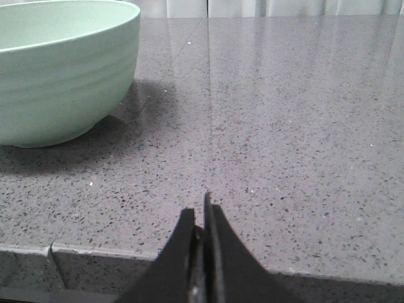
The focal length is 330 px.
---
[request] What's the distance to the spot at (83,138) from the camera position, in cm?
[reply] 28.9
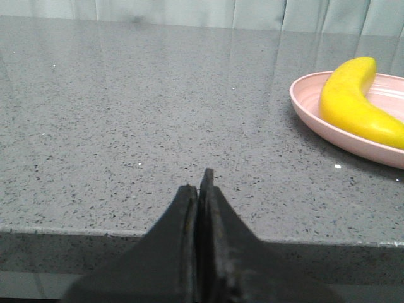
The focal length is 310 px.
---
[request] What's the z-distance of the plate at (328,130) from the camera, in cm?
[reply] 26.1
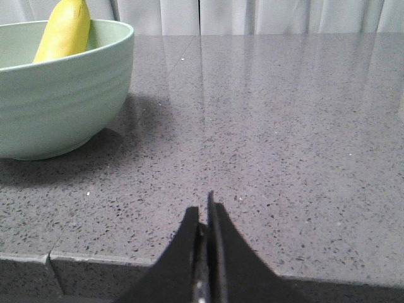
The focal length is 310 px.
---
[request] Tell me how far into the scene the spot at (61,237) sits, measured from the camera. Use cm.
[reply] 19.9
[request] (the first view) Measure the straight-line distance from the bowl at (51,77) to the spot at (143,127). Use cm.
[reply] 10.6
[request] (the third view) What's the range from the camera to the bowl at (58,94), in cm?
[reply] 21.6
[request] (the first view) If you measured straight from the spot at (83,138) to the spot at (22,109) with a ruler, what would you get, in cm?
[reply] 7.5
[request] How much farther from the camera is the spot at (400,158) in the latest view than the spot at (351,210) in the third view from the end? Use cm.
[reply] 5.6
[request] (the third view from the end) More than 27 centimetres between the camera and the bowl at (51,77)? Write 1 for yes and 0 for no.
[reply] 0
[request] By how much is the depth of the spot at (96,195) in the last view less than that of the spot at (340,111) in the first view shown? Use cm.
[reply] 8.3
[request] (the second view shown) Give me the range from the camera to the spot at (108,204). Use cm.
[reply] 20.4
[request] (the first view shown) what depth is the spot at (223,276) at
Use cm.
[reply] 7.3
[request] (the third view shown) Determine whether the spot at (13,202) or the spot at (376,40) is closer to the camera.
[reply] spot at (13,202)
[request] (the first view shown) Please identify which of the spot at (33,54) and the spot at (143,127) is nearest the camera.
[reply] spot at (33,54)
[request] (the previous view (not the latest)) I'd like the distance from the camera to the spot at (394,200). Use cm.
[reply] 22.0
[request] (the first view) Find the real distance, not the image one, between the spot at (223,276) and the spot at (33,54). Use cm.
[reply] 18.1
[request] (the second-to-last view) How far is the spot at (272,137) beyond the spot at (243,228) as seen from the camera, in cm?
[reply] 20.7
